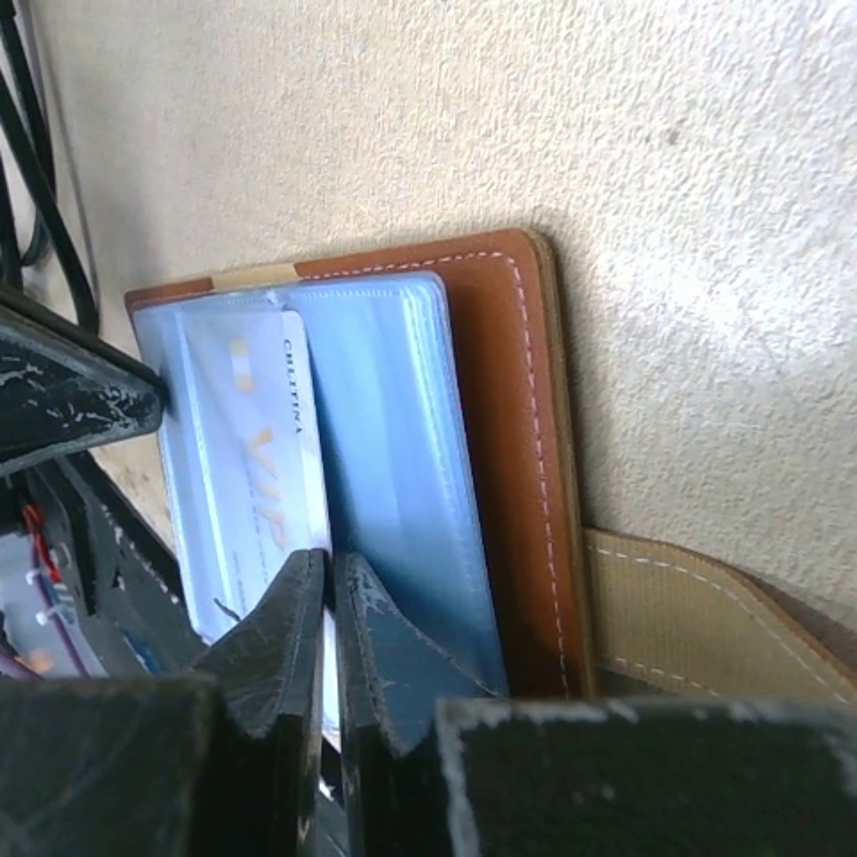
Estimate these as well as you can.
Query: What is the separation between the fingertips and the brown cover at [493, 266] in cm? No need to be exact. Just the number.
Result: 7
